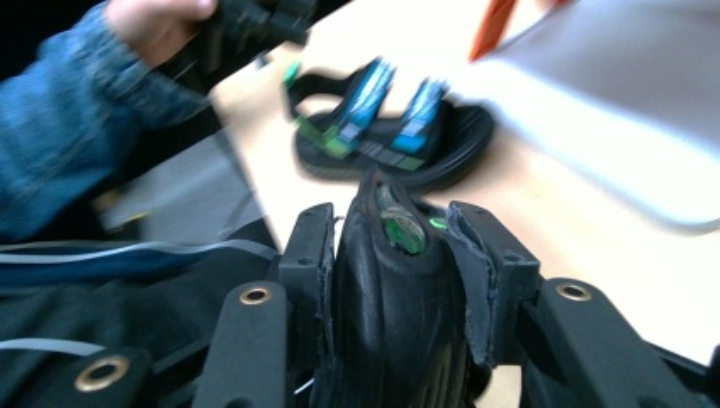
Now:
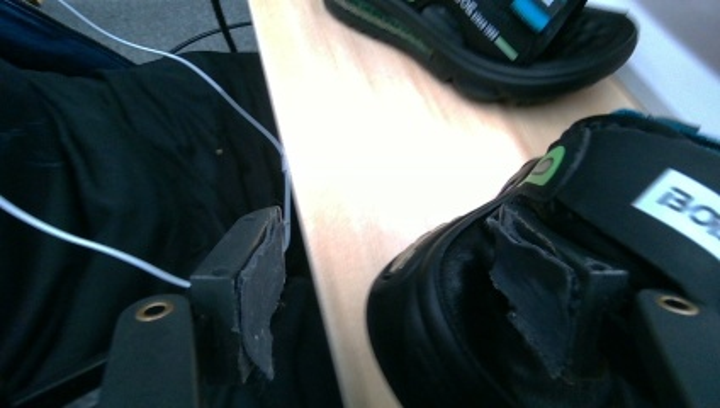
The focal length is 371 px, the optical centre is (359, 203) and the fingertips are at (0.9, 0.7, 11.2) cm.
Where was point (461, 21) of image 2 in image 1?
[373, 162]
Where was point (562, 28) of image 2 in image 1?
[444, 131]
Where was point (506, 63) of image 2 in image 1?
[412, 173]
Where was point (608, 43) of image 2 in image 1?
[479, 126]
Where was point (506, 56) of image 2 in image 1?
[407, 170]
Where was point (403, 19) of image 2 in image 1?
[347, 167]
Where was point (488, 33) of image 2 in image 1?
[389, 163]
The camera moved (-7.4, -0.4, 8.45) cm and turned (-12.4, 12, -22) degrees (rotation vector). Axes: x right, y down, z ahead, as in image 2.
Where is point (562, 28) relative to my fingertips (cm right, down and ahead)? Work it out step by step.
Match in image 1: (444, 131)
Lens distortion: small
Without the rotation = (444, 131) rotated by (12.4, -12, 22) degrees = (406, 73)
Shift in x = 406 − 562 = -156 px
Pixels from centre = 406 − 359 = 47 px
Depth = (focal length × move right − pixels from centre × move ahead) / shift = (371 × (-7.4) − 47 × 8.45) / (-156) = (-2745.4 − 397.15) / (-156) = -3142.55 / (-156) = 20.1 cm
Right of the camera ≈ 11.1 cm
Down from the camera ≈ -9.7 cm
Offset = (right, down, depth) − fingertips = (11.1, -9.7, 20.1) − (0.9, 0.7, 11.2) = (10.2, -10.4, 8.9) cm
Between the fingers? no
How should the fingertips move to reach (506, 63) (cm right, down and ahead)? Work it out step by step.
Match in image 1: (412, 173)
Lens distortion: small
Without the rotation = (412, 173) rotated by (12.4, -12, 22) degrees = (359, 100)
Shift in x = 359 − 506 = -147 px
Pixels from centre = 359 − 359 = 0 px
Depth = (focal length × move right − pixels from centre × move ahead) / shift = (371 × (-7.4) − 0 × 8.45) / (-147) = (-2745.4 − 0) / (-147) = -2745.4 / (-147) = 18.7 cm
Right of the camera = (x − centre x) × depth / focal length = (506 − 359) × 18.7 / 371 = 7.4 cm
Down from the camera = (y − centre y) × depth / focal length = (63 − 203) × 18.7 / 371 = -7.1 cm
Offset = (right, down, depth) − fingertips = (7.4, -7.1, 18.7) − (0.9, 0.7, 11.2) = (6.5, -7.8, 7.5) cm
Between the fingers? no
